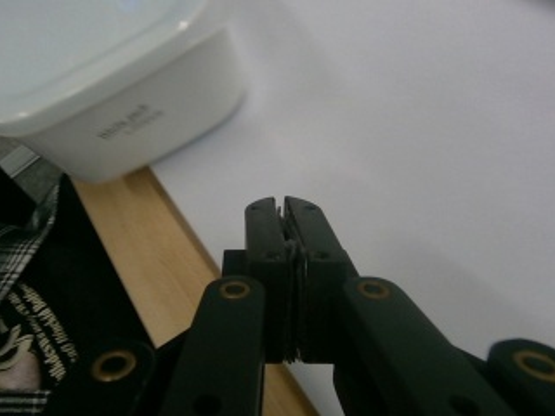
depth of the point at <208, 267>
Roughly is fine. approx. 17 cm
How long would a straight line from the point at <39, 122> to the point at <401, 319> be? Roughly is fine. approx. 15 cm
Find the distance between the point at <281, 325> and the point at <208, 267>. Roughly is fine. approx. 9 cm
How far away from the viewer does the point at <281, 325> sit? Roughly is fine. approx. 8 cm
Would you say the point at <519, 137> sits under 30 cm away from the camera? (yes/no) yes
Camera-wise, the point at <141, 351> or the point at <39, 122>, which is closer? the point at <141, 351>
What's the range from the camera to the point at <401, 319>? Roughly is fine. approx. 6 cm
